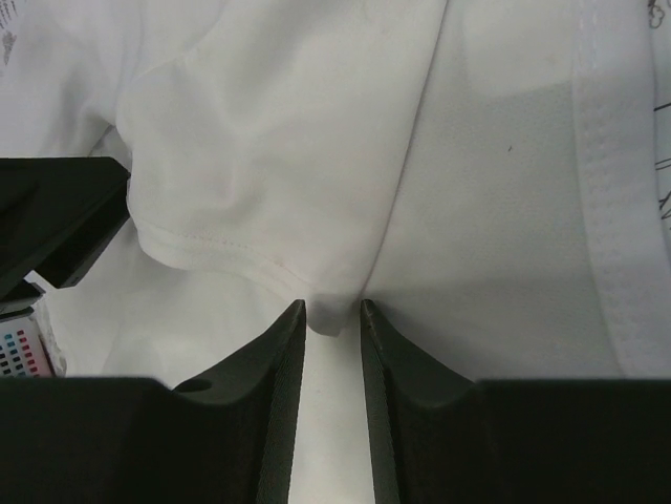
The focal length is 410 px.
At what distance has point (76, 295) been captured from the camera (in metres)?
0.399

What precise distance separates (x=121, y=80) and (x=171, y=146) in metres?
0.074

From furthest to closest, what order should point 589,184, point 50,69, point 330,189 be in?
point 50,69, point 330,189, point 589,184

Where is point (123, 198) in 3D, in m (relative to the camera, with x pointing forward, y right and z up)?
(0.223, -0.116, 0.031)

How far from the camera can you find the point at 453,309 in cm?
12.8

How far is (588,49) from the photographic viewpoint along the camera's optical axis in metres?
0.090

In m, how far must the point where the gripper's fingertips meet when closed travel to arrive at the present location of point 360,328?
0.015

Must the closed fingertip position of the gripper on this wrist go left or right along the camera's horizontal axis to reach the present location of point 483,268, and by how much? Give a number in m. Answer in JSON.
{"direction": "right", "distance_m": 0.044}

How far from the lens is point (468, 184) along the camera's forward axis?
114 mm

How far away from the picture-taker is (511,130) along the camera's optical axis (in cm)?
10.4

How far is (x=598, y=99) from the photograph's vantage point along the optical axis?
0.299 feet

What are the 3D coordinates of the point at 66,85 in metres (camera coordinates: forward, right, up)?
(0.283, -0.187, 0.119)

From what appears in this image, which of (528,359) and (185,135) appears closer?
(528,359)

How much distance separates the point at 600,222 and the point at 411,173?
0.051m

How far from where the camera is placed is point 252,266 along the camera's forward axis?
17.2 centimetres

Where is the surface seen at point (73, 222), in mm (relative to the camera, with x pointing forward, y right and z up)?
(178, -114, 15)

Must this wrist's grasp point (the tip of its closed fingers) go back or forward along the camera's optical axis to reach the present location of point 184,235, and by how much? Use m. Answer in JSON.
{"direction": "forward", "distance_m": 0.032}

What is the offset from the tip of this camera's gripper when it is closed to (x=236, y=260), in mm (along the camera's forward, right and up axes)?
(26, -41, 17)

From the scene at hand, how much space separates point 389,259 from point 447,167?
0.118 ft

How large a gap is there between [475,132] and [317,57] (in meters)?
0.059

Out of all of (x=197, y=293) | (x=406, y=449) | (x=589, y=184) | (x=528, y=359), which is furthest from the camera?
(x=197, y=293)

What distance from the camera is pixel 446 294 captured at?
0.128 metres

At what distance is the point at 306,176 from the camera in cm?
14.6

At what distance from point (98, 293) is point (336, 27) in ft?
1.053

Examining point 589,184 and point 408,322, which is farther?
point 408,322

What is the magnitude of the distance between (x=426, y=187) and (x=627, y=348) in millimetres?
66

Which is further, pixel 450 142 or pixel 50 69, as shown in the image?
pixel 50 69
